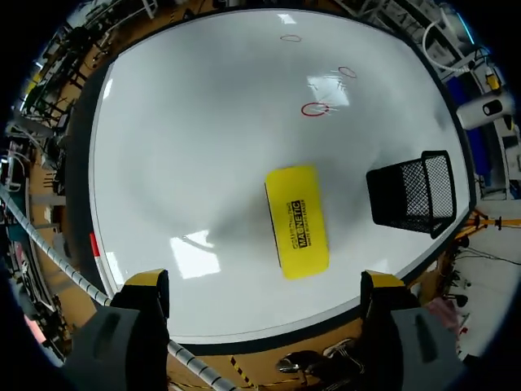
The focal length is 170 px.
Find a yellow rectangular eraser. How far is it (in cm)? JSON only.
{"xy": [291, 186], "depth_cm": 16.1}
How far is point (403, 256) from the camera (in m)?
0.195
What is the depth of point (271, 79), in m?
0.189
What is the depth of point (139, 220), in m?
0.172
